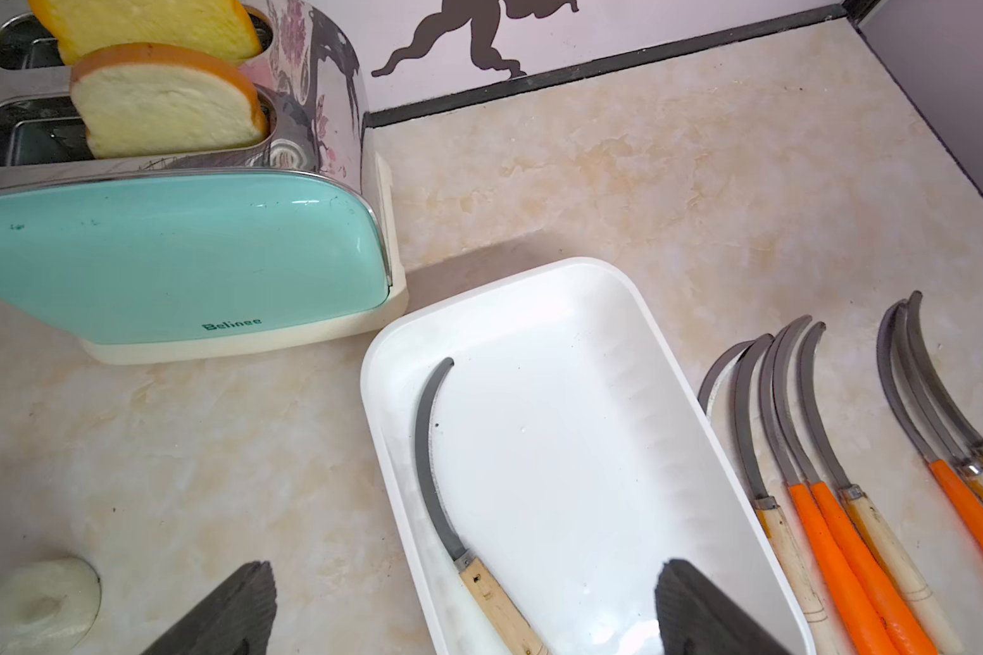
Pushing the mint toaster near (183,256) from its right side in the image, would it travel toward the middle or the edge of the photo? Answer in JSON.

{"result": "the edge"}

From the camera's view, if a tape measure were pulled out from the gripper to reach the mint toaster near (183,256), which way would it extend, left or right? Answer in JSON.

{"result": "left"}

